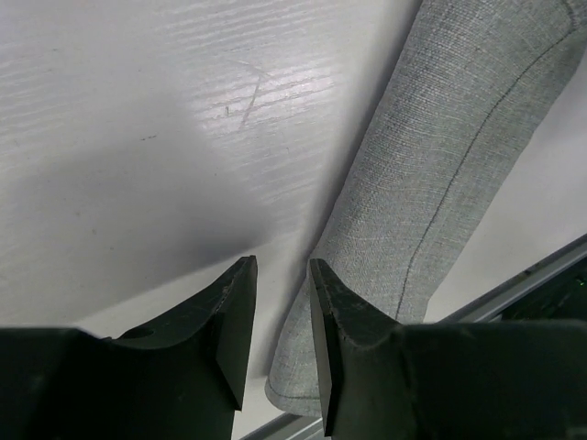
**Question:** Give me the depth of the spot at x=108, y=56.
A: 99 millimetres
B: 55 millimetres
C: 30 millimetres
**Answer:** A

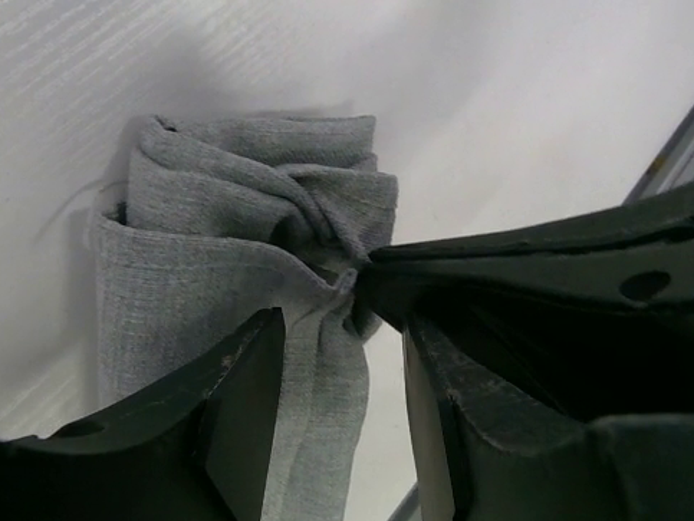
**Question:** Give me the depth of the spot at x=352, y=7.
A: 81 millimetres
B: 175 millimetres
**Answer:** B

